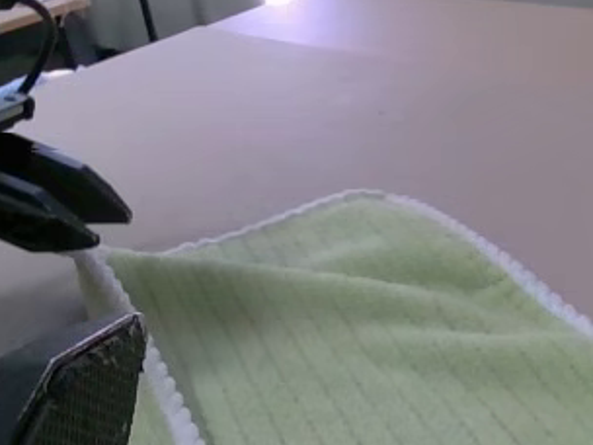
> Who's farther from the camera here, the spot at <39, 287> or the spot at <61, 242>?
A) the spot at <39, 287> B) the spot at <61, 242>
A
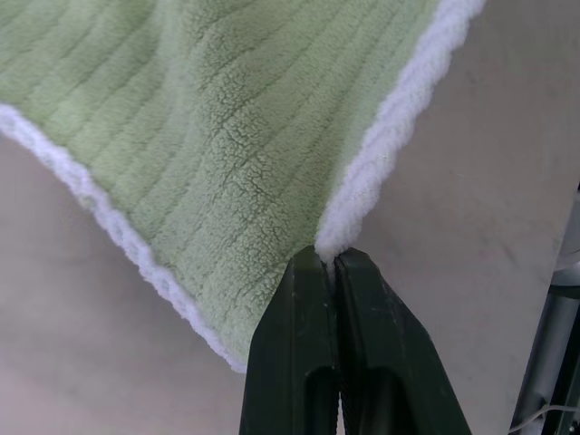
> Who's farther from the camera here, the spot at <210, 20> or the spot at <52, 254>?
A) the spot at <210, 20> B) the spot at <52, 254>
B
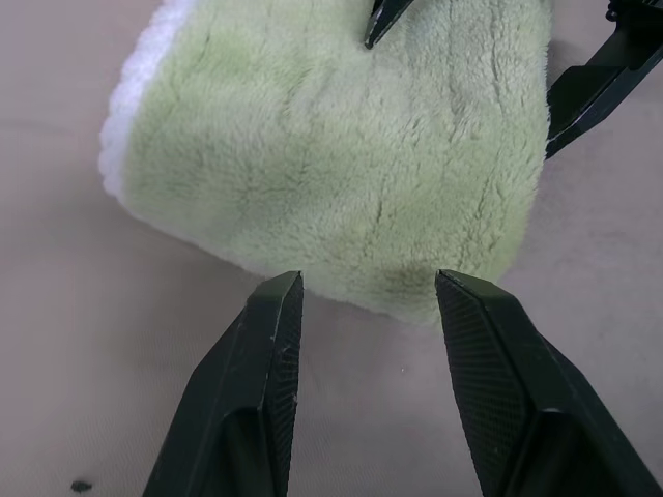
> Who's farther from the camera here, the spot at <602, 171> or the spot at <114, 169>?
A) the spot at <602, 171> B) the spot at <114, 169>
A
